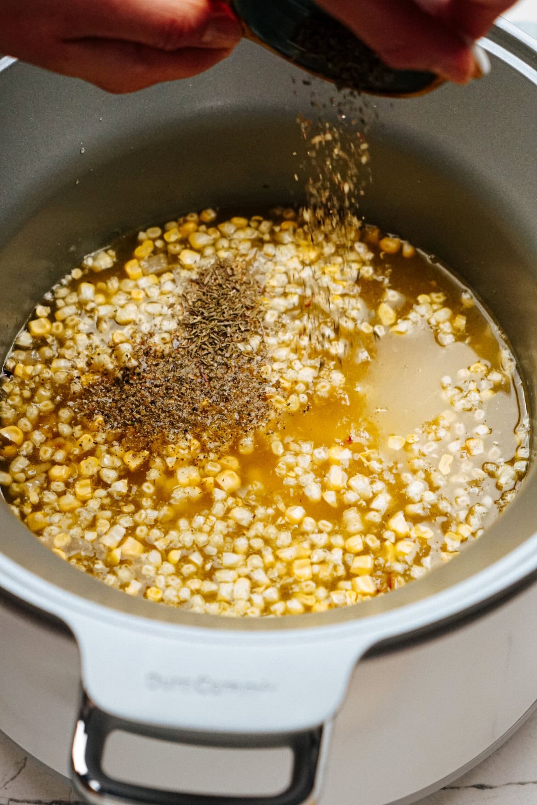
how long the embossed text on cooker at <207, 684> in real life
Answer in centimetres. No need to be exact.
5
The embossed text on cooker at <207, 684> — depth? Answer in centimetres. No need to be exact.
44
